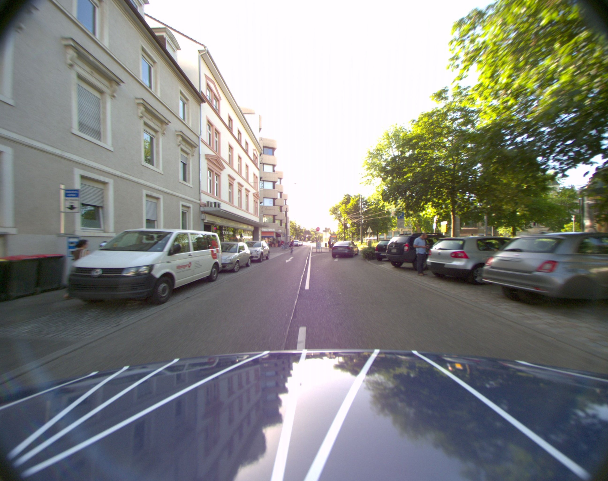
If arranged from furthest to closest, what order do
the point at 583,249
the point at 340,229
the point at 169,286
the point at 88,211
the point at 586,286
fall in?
the point at 340,229 > the point at 88,211 > the point at 169,286 > the point at 583,249 > the point at 586,286

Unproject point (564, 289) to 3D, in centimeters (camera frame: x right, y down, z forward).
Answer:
(464, 84, 382)

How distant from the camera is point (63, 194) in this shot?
6560 mm

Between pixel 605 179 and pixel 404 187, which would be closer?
pixel 605 179

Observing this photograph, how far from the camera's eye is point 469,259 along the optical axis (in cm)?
626

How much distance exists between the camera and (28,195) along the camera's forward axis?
611 cm

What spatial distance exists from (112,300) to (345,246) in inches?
575

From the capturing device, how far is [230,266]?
1027cm

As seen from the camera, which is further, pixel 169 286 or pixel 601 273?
pixel 169 286

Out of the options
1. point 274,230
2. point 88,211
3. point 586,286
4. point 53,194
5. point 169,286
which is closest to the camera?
point 586,286

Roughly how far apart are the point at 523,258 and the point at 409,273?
5146mm

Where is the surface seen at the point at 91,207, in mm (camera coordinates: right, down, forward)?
(-8063, -1338, 8066)

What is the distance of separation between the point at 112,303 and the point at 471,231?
65.6 metres

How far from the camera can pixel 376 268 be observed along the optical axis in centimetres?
1175

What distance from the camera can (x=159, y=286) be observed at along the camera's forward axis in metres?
5.24

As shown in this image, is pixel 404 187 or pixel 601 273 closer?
pixel 601 273

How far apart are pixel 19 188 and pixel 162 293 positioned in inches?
205

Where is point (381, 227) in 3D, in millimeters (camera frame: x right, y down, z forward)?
(21588, -4368, 60650)

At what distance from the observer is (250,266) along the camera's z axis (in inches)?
536

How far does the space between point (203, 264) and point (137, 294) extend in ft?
9.12

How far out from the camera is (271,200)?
164 ft

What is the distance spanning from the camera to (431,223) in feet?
140

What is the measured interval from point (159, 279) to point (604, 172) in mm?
13618
